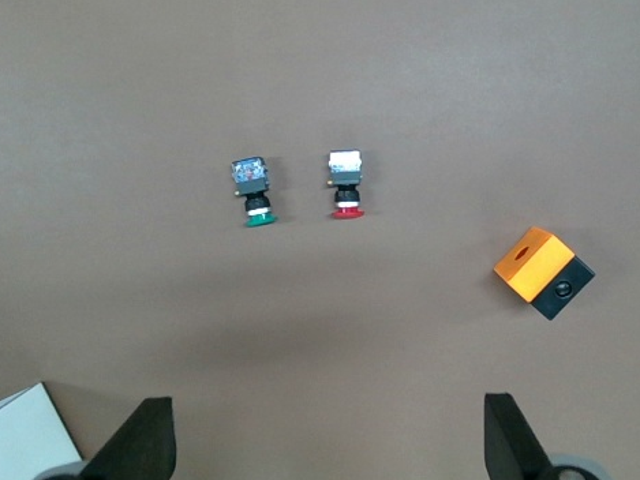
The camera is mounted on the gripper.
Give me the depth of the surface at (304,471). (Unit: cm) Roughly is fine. Roughly 70 centimeters.
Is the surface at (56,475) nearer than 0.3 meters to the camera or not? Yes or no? Yes
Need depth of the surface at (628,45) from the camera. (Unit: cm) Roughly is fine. The camera is 57 centimeters from the surface at (628,45).
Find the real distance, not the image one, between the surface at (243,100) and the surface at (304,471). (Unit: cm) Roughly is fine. Around 48 centimeters, point to point.
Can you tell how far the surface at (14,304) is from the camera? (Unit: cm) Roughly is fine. 71 centimeters or so.
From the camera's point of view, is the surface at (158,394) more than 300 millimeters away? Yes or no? Yes
